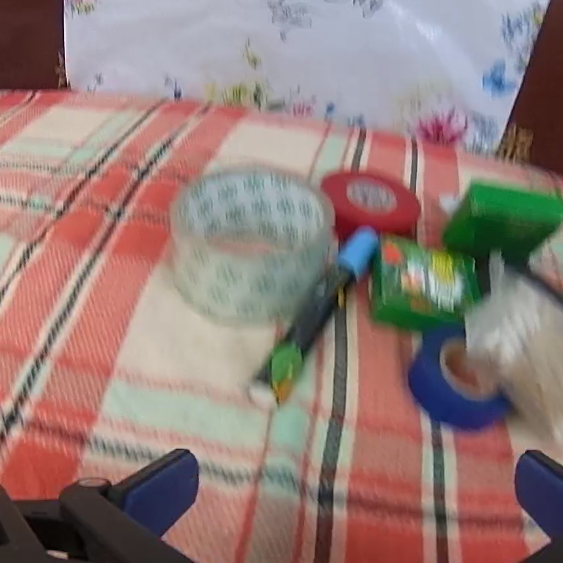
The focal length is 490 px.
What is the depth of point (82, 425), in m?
0.188
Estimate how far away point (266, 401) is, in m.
0.216
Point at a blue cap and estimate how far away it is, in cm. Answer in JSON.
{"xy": [358, 250], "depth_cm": 28.1}
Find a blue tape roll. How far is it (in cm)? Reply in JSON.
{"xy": [446, 404], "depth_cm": 22.7}
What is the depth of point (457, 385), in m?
0.228
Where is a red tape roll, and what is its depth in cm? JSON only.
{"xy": [373, 200], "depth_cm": 32.1}
